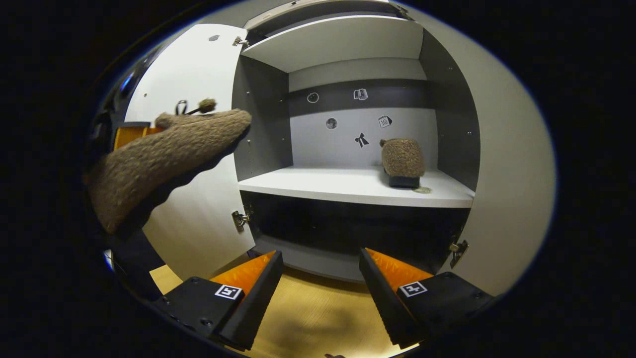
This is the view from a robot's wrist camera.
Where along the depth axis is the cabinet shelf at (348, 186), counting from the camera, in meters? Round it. Around 0.27 meters.
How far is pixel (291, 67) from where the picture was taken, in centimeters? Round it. Somewhere near 44 centimeters.
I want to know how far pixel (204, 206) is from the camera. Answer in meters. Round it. Around 0.25 meters.
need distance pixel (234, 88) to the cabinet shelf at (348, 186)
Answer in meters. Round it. Just about 0.38 meters.
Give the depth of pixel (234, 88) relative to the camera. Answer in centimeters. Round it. About 28 centimeters from the camera.
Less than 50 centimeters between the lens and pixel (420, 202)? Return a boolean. true
